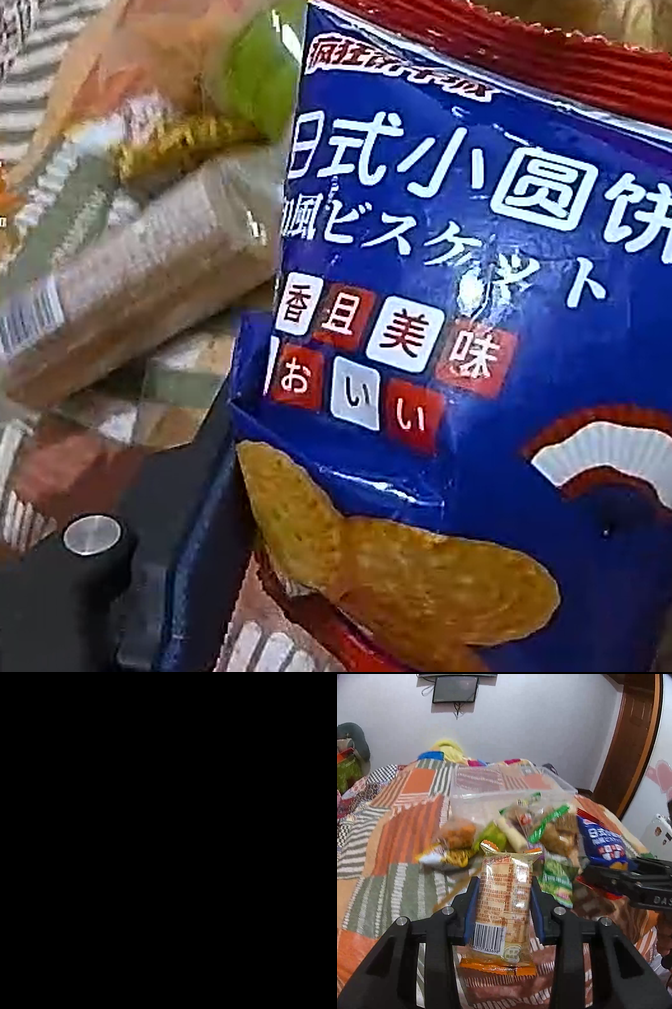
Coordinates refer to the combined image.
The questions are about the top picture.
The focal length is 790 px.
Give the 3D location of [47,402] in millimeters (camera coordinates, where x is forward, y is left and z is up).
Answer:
(229, 88, -23)

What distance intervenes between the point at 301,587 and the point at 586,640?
38 mm

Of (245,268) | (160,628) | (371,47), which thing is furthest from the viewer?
(245,268)

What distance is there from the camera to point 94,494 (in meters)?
0.214

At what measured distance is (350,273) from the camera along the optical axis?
0.310 feet

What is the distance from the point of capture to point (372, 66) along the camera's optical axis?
0.098 metres

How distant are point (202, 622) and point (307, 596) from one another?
24 millimetres

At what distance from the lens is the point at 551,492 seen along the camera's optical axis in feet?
0.285

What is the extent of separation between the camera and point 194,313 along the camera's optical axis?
0.209 meters

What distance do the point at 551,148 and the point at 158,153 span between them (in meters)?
0.188

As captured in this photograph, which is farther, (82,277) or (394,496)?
(82,277)

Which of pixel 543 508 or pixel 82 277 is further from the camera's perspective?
pixel 82 277

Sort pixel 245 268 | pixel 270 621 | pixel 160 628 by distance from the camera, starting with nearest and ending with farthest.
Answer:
pixel 160 628, pixel 270 621, pixel 245 268

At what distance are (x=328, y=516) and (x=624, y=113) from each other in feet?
0.204

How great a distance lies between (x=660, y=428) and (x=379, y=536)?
0.115ft

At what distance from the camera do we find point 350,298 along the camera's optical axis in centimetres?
9.4

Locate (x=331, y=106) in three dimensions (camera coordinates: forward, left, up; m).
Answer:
(0.099, 0.001, 0.030)

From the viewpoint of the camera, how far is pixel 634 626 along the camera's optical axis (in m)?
0.094

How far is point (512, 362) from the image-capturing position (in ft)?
0.282

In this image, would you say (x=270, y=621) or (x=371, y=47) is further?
(x=270, y=621)

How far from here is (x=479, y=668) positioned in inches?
3.79

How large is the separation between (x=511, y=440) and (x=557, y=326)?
0.045 ft

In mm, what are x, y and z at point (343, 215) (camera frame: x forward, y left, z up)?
(96, -1, 15)
